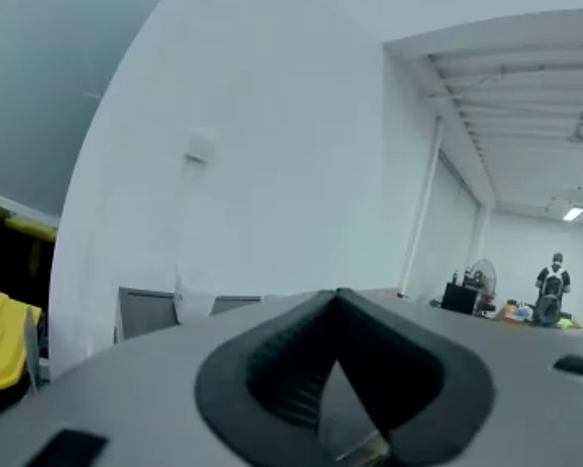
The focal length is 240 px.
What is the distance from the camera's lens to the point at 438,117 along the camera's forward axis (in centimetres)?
187.1

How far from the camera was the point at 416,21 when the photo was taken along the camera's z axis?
984 millimetres

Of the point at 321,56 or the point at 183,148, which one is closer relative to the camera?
the point at 183,148

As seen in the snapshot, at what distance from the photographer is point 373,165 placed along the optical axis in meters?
1.427

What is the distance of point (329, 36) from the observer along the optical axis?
0.954m

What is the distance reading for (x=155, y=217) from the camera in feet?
2.665

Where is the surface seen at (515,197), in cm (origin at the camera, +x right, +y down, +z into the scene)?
(452.5, -49.6, 377.0)

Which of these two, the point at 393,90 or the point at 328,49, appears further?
the point at 393,90

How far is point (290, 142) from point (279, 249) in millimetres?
492

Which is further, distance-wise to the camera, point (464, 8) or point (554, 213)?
point (554, 213)

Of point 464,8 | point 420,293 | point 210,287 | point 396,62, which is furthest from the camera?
point 420,293

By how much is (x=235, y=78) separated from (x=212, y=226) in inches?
22.37

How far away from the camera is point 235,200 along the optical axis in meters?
0.964

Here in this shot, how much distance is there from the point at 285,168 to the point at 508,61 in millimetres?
1752

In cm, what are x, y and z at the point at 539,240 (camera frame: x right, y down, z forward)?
(514.4, 46.0, 372.7)

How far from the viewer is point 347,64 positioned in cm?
107.3

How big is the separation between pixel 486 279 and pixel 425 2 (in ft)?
17.138

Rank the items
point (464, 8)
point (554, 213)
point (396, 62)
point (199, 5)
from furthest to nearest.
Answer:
point (554, 213), point (396, 62), point (464, 8), point (199, 5)

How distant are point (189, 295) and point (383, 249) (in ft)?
5.043

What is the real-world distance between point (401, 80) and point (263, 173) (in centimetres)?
126.6

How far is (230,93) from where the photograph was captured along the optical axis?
2.658ft

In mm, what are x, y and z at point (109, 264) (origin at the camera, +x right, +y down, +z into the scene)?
(-606, 127, 769)

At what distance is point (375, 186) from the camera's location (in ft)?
4.880
